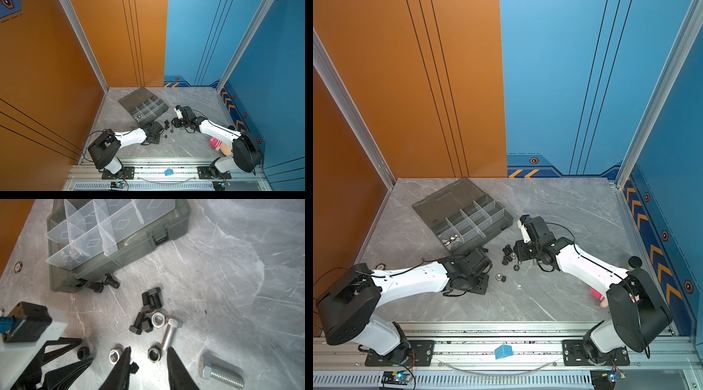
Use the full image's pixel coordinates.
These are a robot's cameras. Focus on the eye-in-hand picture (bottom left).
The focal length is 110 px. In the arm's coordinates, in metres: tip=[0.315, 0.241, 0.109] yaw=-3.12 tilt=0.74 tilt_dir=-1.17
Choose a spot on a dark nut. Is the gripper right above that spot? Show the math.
Dark nut: pixel (154, 355)
Going straight down, the gripper lands at: (164, 336)
Gap right in the picture ~ -0.022 m
Gap up in the picture ~ -0.031 m
Picture right, in the arm's axes = (cos(yaw), sin(yaw)) = (cos(-3.12), sin(-3.12)) = (-1.000, -0.022)
Picture up, in the arm's axes = (-sin(yaw), cos(yaw)) = (0.022, -1.000)
Move = gap right * picture right + gap up * picture up = -0.022 * (-1.000, -0.022) + (-0.031) * (0.022, -1.000) = (0.021, 0.031) m
Goal = tip + move = (0.315, 0.241) + (0.021, 0.031) = (0.336, 0.272) m
Length of the move = sqrt(0.021**2 + 0.031**2) = 0.037 m
Lined up (within 0.02 m)? 0.037 >= 0.02, so no
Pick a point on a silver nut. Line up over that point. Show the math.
Silver nut: pixel (115, 355)
Going straight down, the gripper lands at: (164, 336)
Gap right in the picture ~ -0.096 m
Gap up in the picture ~ -0.037 m
Picture right, in the arm's axes = (cos(yaw), sin(yaw)) = (cos(-3.12), sin(-3.12)) = (-1.000, -0.022)
Picture up, in the arm's axes = (-sin(yaw), cos(yaw)) = (0.022, -1.000)
Move = gap right * picture right + gap up * picture up = -0.096 * (-1.000, -0.022) + (-0.037) * (0.022, -1.000) = (0.095, 0.039) m
Goal = tip + move = (0.315, 0.241) + (0.095, 0.039) = (0.410, 0.280) m
Length of the move = sqrt(0.095**2 + 0.039**2) = 0.103 m
Lined up before moving (within 0.02 m)? 0.103 >= 0.02, so no
